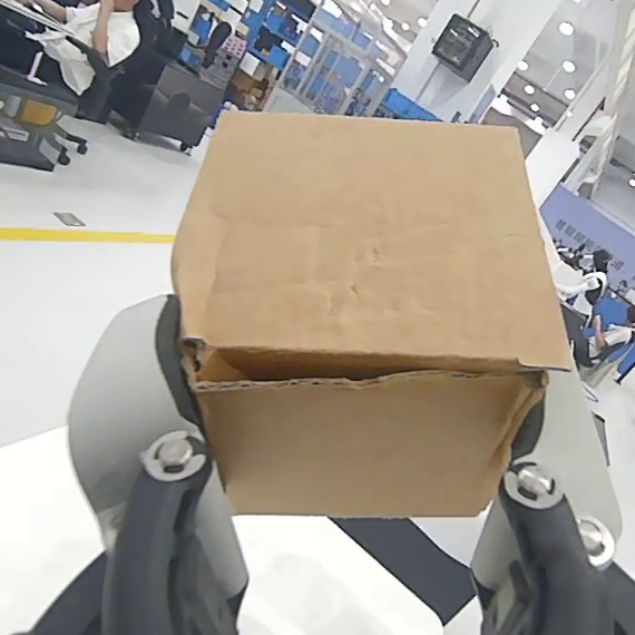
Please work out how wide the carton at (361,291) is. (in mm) 72 mm
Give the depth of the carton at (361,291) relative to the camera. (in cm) 10.3 cm
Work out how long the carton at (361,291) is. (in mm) 102 mm
